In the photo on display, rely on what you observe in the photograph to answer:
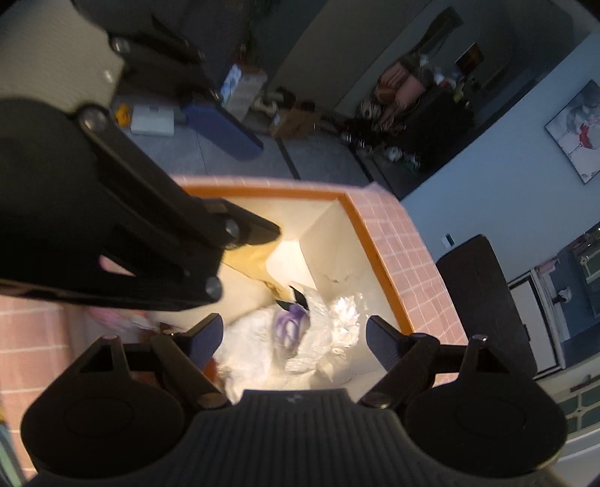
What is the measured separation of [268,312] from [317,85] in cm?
237.1

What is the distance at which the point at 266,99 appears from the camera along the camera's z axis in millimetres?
1749

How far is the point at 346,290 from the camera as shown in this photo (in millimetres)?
333

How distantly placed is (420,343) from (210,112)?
0.13 metres

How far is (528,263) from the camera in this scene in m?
1.30

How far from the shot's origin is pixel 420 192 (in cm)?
189.4

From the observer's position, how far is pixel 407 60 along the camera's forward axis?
6.723 feet

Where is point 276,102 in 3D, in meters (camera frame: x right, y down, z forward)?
(-0.141, -1.062, 1.785)

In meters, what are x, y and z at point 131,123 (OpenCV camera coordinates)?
(-0.900, -0.701, 1.223)

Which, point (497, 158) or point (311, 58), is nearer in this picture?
point (497, 158)

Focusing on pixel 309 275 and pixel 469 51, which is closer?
pixel 309 275

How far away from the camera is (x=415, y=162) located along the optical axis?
118.06 inches

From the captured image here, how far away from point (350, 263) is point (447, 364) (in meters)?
0.25

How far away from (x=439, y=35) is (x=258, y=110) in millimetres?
1906

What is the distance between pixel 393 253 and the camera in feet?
1.77

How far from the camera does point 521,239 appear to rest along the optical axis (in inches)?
52.28

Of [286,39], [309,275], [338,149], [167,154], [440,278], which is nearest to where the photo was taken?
[309,275]

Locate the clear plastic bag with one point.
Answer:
[323,330]
